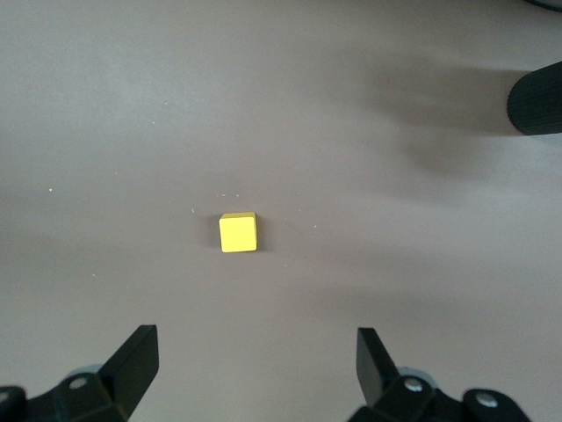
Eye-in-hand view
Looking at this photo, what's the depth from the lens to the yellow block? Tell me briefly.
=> Somewhere near 19.0 inches.
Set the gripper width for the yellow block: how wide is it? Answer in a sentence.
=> It's about 2.0 inches across.
